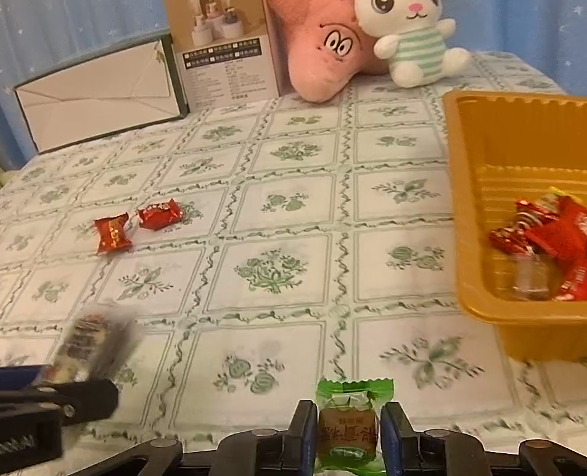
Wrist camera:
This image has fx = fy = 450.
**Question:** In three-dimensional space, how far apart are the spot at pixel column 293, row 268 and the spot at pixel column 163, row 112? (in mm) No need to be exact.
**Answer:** Straight-line distance, the spot at pixel column 293, row 268 to the spot at pixel column 163, row 112: 412 mm.

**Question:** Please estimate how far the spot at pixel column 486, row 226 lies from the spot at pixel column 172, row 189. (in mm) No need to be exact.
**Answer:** Between the spot at pixel column 486, row 226 and the spot at pixel column 172, row 189, the distance is 294 mm.

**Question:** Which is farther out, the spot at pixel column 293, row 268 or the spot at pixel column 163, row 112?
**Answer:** Checking the spot at pixel column 293, row 268 against the spot at pixel column 163, row 112, the farther from the camera turns out to be the spot at pixel column 163, row 112.

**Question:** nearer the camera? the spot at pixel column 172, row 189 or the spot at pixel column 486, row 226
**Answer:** The spot at pixel column 172, row 189 and the spot at pixel column 486, row 226 differ in depth, and the closer of them is the spot at pixel column 486, row 226.

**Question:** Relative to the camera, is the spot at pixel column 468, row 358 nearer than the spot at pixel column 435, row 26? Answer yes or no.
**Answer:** Yes.

